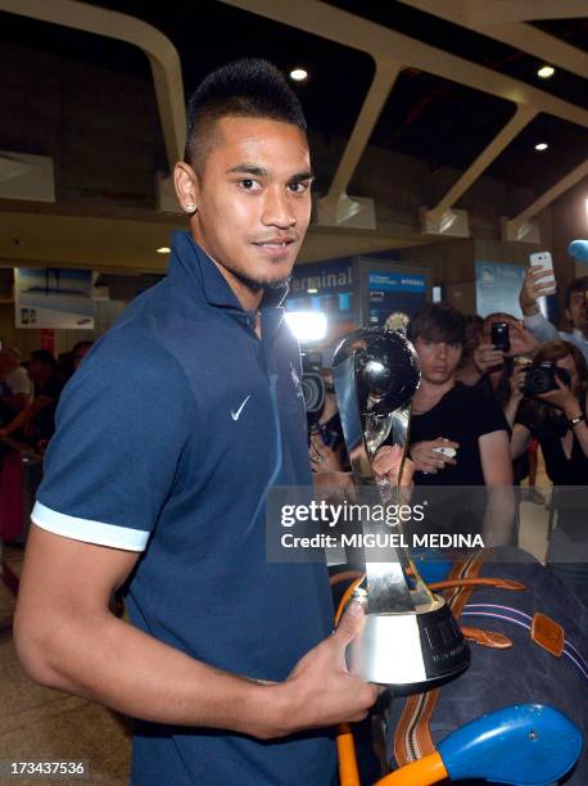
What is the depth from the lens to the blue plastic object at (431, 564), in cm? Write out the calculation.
Edge pixels: (415, 566), (451, 566)
Physical span across the view ≈ 6.4 cm
Span in pixels = 451 − 415 = 36 px
Focal length ≈ 630 px
Distance from the camera = focal length × physical span ÷ span in pixels = 630 × 6.4 ÷ 36 = 112.0 cm
